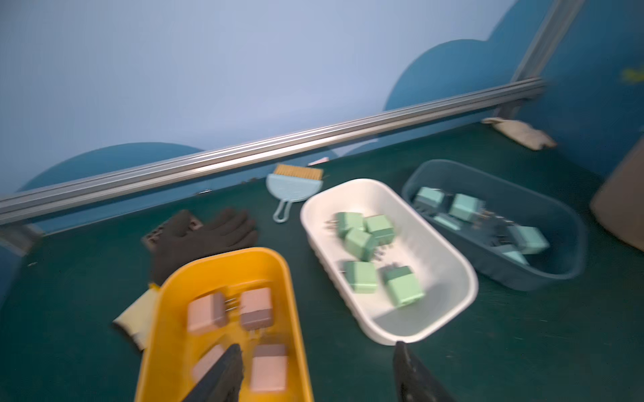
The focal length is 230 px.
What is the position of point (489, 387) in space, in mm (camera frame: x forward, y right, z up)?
(262, 201, -188)

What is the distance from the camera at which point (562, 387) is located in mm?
260

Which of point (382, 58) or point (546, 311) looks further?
point (382, 58)

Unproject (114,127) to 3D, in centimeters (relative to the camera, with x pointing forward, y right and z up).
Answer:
(37.8, -34.3, 13.9)

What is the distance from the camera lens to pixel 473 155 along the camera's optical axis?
1.731 feet

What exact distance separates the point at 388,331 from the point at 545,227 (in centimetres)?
32.0

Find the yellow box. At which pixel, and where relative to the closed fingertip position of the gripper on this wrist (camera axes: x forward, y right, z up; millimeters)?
(222,259), offset (209, -129, -7)

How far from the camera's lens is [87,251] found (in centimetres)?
39.2

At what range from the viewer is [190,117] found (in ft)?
1.340

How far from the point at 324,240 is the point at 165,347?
0.248m

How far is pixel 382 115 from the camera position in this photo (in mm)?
501

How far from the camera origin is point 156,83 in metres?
0.361

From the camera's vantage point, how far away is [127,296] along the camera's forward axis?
33.9cm

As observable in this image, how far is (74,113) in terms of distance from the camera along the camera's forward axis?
0.349 metres

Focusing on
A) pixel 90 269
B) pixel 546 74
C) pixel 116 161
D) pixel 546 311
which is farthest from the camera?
pixel 546 74

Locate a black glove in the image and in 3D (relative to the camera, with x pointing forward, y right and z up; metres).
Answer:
[209, 233], at (0.377, -0.182, -0.030)

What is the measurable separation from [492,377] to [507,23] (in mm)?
656

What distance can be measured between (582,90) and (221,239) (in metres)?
0.819

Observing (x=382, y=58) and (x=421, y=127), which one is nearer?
(x=382, y=58)

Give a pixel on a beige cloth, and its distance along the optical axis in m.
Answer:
(522, 134), 0.568 m
